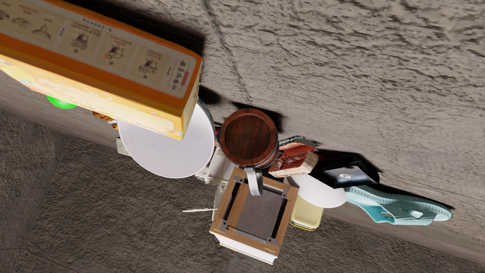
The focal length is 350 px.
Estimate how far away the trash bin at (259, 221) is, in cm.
81.0
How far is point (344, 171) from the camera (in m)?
0.590
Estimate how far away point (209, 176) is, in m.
0.770
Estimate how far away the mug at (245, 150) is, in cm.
52.0
